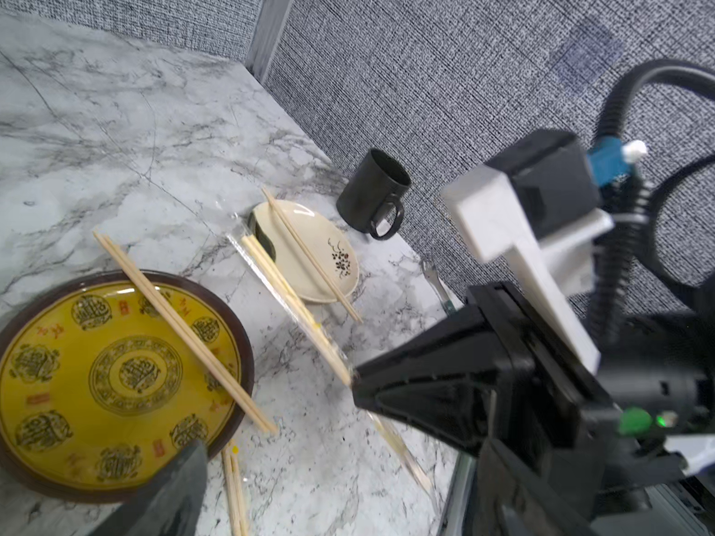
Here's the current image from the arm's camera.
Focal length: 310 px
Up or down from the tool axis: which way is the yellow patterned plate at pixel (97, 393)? down
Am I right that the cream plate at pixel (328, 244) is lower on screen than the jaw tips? no
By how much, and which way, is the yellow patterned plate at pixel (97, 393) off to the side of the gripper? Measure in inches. 5.9 in left
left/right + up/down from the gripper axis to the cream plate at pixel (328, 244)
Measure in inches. 0.4 in left, then 2.3 in down
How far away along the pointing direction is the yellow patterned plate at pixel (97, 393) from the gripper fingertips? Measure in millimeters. 79 mm
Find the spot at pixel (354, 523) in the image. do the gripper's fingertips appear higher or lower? higher
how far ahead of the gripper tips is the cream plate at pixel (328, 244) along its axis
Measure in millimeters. 324 mm
